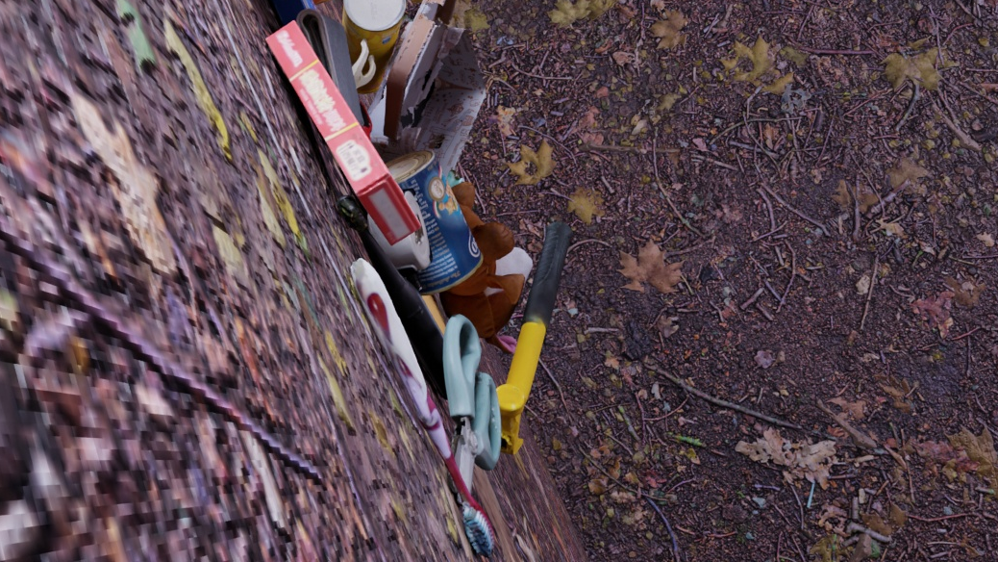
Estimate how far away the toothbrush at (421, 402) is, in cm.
50.1
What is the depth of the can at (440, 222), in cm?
78.4
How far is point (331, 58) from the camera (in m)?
0.708
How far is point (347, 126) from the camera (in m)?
0.578
